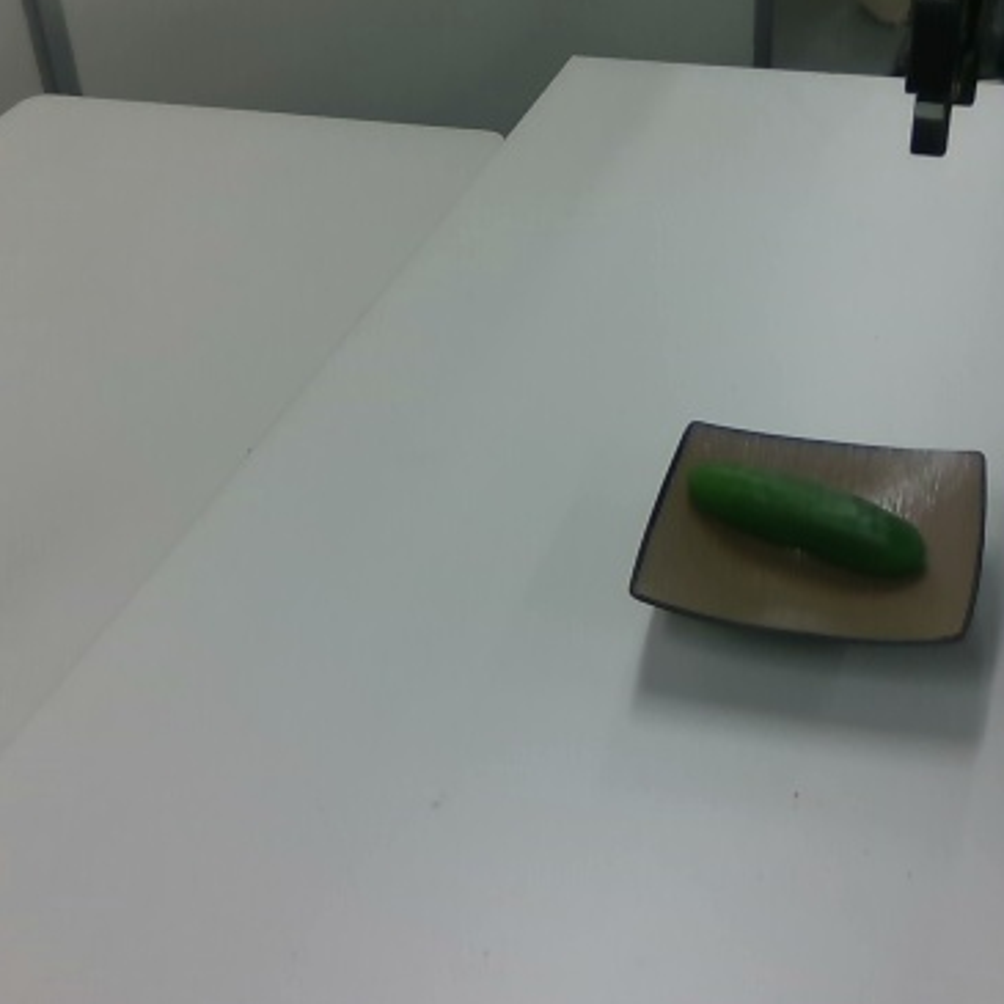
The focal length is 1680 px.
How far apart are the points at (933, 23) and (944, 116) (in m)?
0.066
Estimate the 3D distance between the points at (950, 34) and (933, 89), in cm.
3.3
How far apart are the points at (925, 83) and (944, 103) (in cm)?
3.2
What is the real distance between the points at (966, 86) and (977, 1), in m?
0.100
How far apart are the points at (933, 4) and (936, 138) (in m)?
0.086
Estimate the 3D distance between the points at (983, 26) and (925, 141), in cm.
10.0
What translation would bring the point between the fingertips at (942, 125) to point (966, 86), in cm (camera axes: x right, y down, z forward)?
2.3, -3.1, 2.5
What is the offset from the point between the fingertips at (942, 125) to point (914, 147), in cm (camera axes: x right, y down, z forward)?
-2.7, 2.2, -3.5
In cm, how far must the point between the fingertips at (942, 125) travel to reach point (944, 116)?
5.5
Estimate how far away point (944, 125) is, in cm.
102.5
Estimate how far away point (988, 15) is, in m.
1.051
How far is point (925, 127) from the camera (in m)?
1.023
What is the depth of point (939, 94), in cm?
99.3
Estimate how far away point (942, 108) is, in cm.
101.6
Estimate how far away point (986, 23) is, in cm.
106.0
